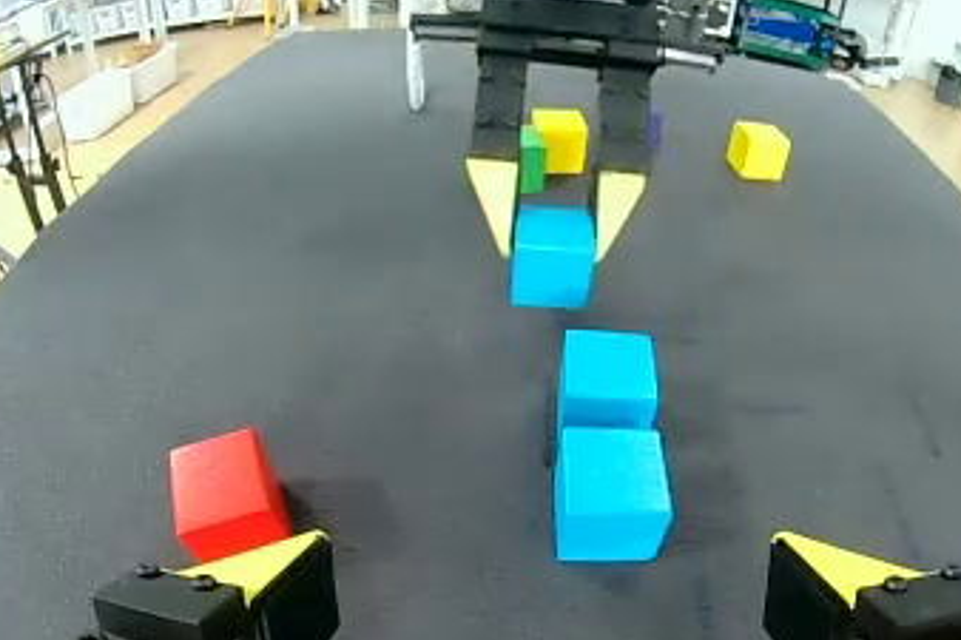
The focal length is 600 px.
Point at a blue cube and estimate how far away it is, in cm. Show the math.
Pixel: (615, 507)
Edges: (555, 494), (669, 494)
Apparent span = 669 − 555 = 114 px
Actual span ≈ 3.1 cm
Depth = focal length × actual span / apparent span = 600 × 3.1 / 114 = 16.3 cm
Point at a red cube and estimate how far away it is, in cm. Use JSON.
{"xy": [223, 482], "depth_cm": 14.3}
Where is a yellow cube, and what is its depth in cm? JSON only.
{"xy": [760, 146], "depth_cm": 37.1}
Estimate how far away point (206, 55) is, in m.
2.995
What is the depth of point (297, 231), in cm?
28.9
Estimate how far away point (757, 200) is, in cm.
36.4
